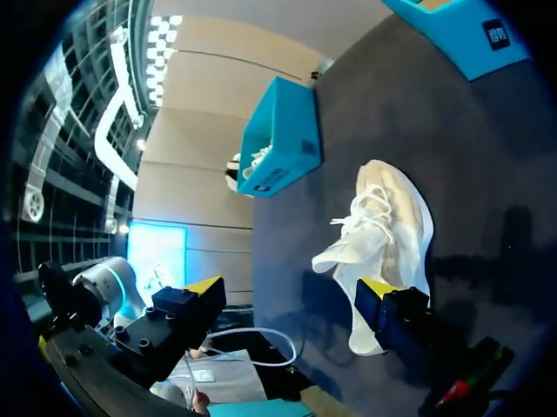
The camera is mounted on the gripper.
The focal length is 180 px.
what is distance of the shoe near x=383, y=226 to the camera -> The depth is 7.4 inches.
depth check: the point at x=337, y=155 vs the point at x=222, y=117, which is farther -> The point at x=222, y=117, I'd say.
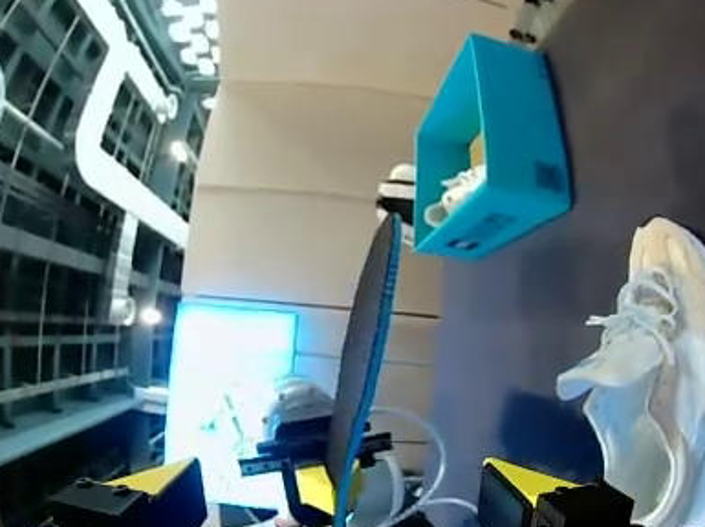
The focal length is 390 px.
what is distance of the shoe near x=656, y=372 to the camera -> The depth is 7.9 inches.
depth check: the point at x=303, y=368 vs the point at x=169, y=191, which is farther -> The point at x=169, y=191, I'd say.
